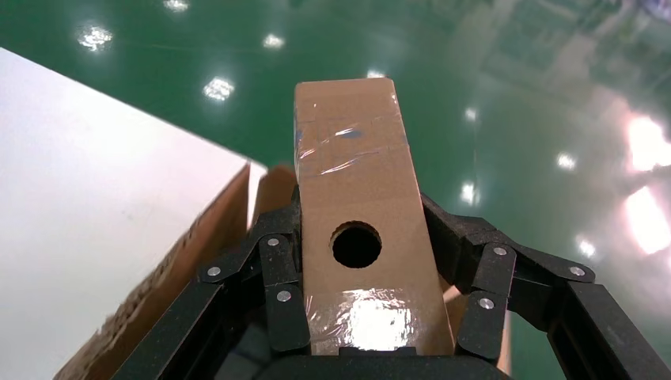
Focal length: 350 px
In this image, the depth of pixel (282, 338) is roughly 78mm.
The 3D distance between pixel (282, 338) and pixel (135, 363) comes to 31mm.
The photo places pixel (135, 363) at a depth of 72mm.
